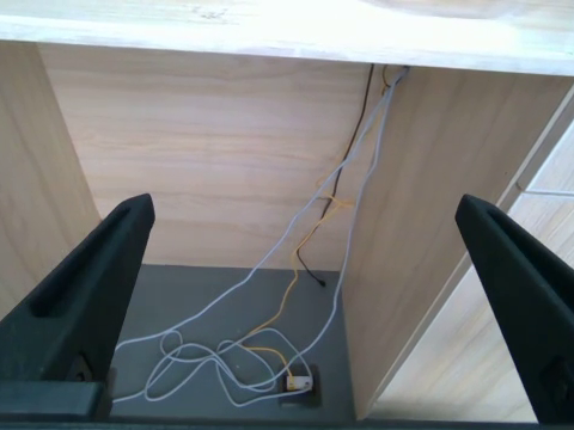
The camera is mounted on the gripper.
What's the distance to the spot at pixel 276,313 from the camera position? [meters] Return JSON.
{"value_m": 1.212}
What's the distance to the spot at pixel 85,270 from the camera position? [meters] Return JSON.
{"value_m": 0.096}
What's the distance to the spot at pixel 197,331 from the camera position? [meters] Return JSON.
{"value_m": 1.167}
